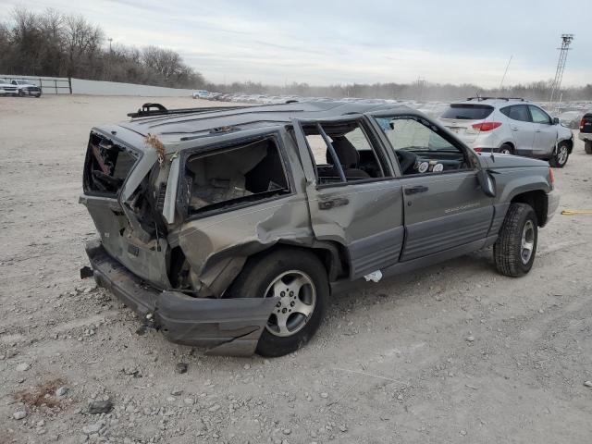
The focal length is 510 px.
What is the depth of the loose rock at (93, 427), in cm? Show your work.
Edge pixels: (83, 432), (105, 424)
Physical span ~ 13.4 cm
Apparent span = sqrt((105 - 83)**2 + (432 - 424)**2) = 23 px
Distance from the camera = focal length * physical span / apparent span = 510 * 13.4 / 23 = 297.1 cm
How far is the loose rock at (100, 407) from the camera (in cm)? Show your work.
Edge pixels: (88, 408), (113, 405)
Physical span ~ 15.3 cm
Apparent span = sqrt((113 - 88)**2 + (408 - 405)**2) = 25 px
Distance from the camera = focal length * physical span / apparent span = 510 * 15.3 / 25 = 312.1 cm
